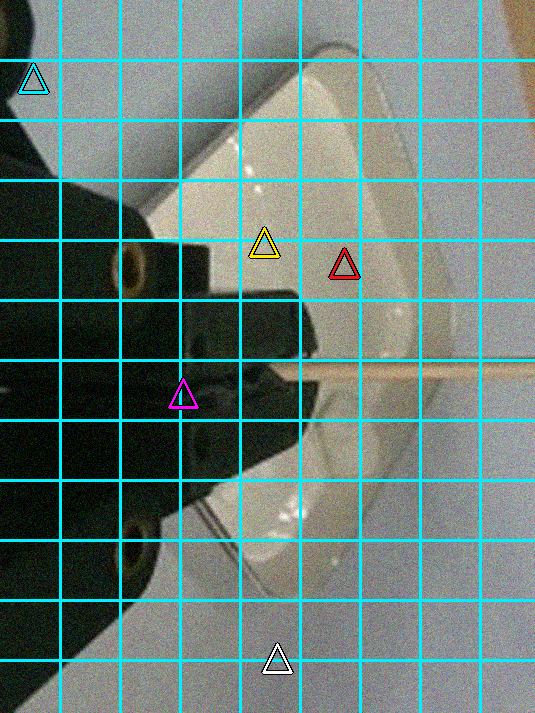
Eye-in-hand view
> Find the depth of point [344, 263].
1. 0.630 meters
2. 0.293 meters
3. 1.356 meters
2. 0.293 meters
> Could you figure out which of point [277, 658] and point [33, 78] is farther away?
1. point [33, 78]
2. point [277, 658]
2. point [277, 658]
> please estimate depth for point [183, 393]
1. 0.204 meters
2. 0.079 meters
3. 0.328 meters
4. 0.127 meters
2. 0.079 meters
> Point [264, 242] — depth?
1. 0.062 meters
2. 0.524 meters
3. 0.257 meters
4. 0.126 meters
3. 0.257 meters
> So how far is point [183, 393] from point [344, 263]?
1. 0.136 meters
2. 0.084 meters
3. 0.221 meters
3. 0.221 meters
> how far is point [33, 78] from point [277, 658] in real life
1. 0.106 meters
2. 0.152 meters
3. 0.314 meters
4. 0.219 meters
4. 0.219 meters
